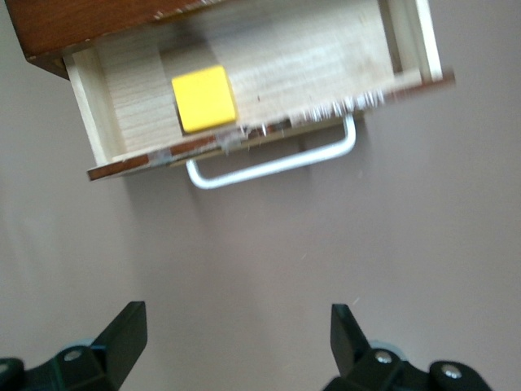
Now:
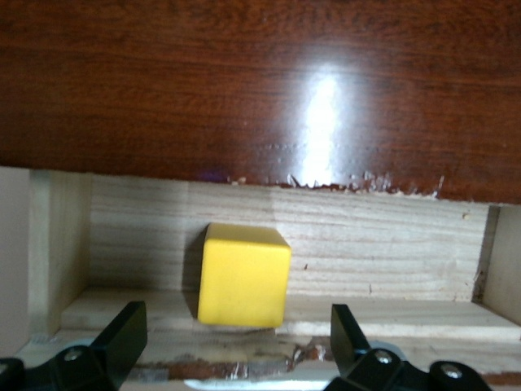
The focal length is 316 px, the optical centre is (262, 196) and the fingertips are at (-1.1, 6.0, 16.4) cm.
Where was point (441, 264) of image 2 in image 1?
[359, 63]
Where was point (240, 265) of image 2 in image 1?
[195, 86]
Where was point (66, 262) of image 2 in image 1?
[107, 129]
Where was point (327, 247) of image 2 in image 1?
[268, 80]
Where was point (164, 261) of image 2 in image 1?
[168, 126]
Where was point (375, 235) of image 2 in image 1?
[299, 59]
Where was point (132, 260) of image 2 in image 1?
[148, 132]
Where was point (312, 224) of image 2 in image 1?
[251, 68]
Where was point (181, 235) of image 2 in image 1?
[171, 106]
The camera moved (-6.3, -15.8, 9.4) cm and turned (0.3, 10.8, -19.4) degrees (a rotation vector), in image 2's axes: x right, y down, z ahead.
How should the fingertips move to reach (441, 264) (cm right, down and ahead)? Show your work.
Match in image 1: (359, 63)
Lens distortion: small
Without the rotation = (359, 63) rotated by (-0.3, -10.8, 19.4) degrees = (333, 99)
Shift in y = 99 - 264 = -165 px
Pixels from centre = 99 - 196 = -97 px
Depth = (focal length * move down - pixels from centre * move ahead) / shift = (316 * (-15.8) - (-97) * 9.4) / (-165) = (-4992.8 - (-911.8)) / (-165) = -4081 / (-165) = 24.7 cm
Right of the camera = (x - centre x) * depth / focal length = (441 - 262) * 24.7 / 316 = 14.0 cm
Down from the camera = (y - centre y) * depth / focal length = (264 - 196) * 24.7 / 316 = 5.3 cm
Offset = (right, down, depth) - fingertips = (14.0, 5.3, 24.7) - (-1.1, 6.0, 16.4) = (15.1, -0.7, 8.3) cm
Between the fingers? no
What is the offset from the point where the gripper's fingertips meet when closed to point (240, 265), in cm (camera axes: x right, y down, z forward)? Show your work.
Match in image 1: (195, 86)
Lens distortion: small
Without the rotation = (195, 86) rotated by (-0.3, -10.8, 19.4) degrees = (174, 56)
Shift in y = 56 - 265 = -209 px
Pixels from centre = 56 - 196 = -140 px
Depth = (focal length * move down - pixels from centre * move ahead) / shift = (316 * (-15.8) - (-140) * 9.4) / (-209) = (-4992.8 - (-1316)) / (-209) = -3676.8 / (-209) = 17.6 cm
Right of the camera = (x - centre x) * depth / focal length = (240 - 262) * 17.6 / 316 = -1.2 cm
Down from the camera = (y - centre y) * depth / focal length = (265 - 196) * 17.6 / 316 = 3.8 cm
Offset = (right, down, depth) - fingertips = (-1.2, 3.8, 17.6) - (-1.1, 6.0, 16.4) = (-0.1, -2.2, 1.2) cm
Between the fingers? no
